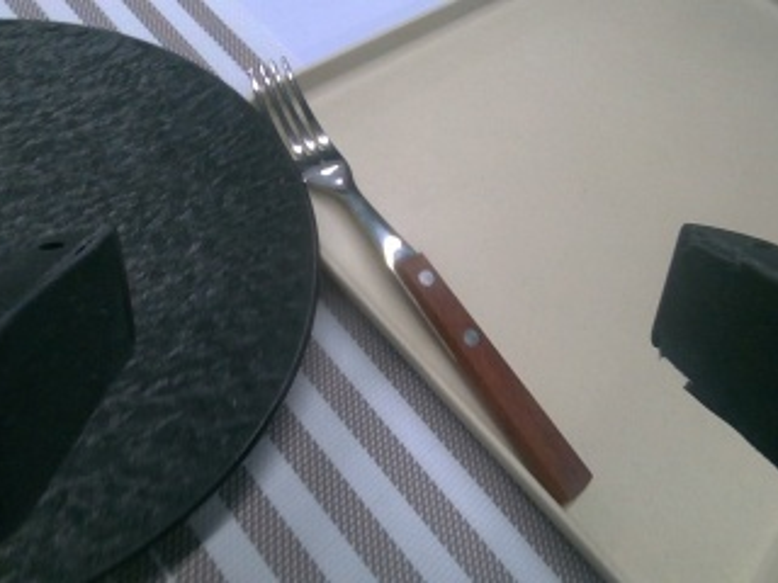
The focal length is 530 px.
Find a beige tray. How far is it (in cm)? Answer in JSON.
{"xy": [565, 127], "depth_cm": 26.5}
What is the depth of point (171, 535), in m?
0.157
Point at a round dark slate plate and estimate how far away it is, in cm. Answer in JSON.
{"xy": [35, 127], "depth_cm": 19.8}
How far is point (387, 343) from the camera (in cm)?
19.8
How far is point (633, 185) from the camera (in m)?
0.254
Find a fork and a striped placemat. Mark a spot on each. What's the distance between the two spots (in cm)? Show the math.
Fork: pixel (548, 455), depth ≈ 17.6 cm
Striped placemat: pixel (368, 496), depth ≈ 17.1 cm
Gap across the image ≈ 6.1 cm
Depth gap = 17.6 - 17.1 = 0.5 cm
Distance = sqrt(gap across the image^2 + depth gap^2) = sqrt(6.1^2 + 0.5^2) = 6.1 cm
